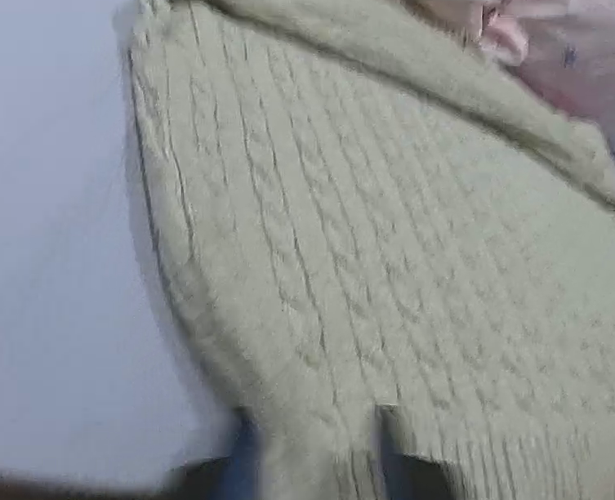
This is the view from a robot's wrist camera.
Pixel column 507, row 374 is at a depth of 0.187 metres.
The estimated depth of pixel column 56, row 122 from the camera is 0.154 metres.
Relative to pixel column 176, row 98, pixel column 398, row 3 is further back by 0.258 metres.
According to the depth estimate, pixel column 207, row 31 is 0.223 metres from the camera.
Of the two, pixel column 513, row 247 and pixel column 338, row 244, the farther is pixel column 513, row 247.
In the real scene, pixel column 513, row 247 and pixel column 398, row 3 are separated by 0.302 metres, point to point.
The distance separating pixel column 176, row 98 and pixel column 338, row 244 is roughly 0.083 metres.
